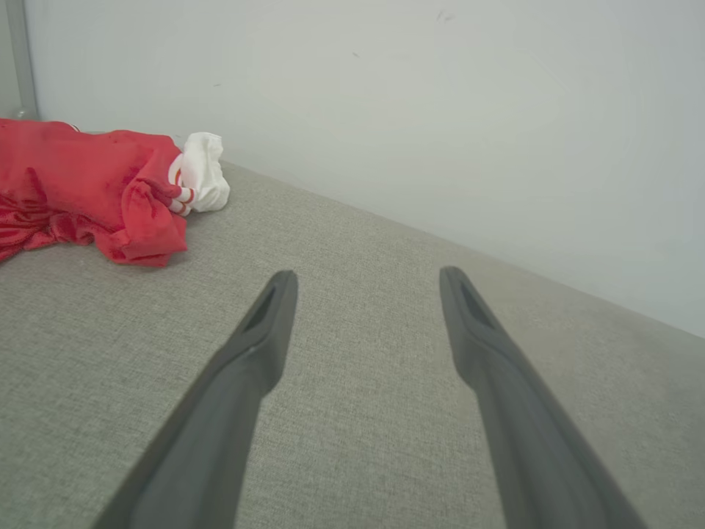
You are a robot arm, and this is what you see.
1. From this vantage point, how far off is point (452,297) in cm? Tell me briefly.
About 9.2 centimetres from the camera.
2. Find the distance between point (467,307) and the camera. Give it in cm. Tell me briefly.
About 8.7 centimetres.
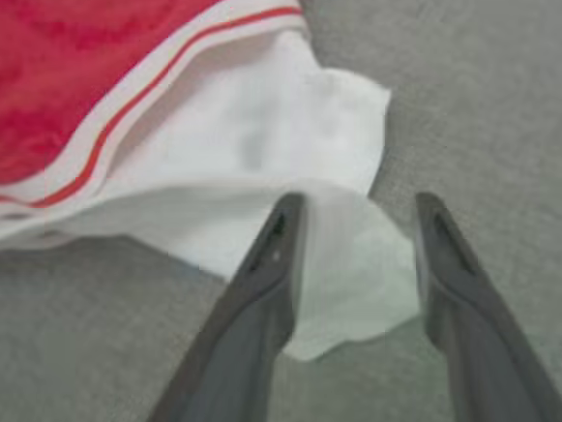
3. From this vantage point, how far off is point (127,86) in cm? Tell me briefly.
About 16.7 centimetres from the camera.
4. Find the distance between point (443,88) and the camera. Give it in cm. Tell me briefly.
About 16.2 centimetres.
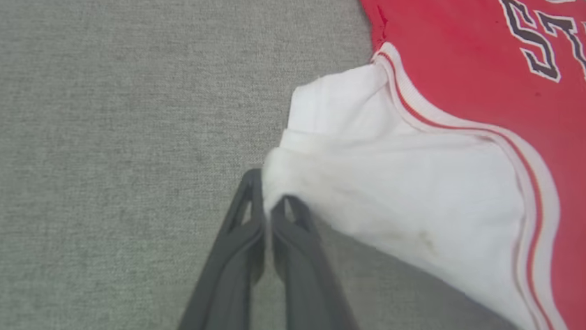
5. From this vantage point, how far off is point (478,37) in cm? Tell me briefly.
About 21.4 centimetres from the camera.
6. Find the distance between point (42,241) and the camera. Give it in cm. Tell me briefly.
About 14.0 centimetres.
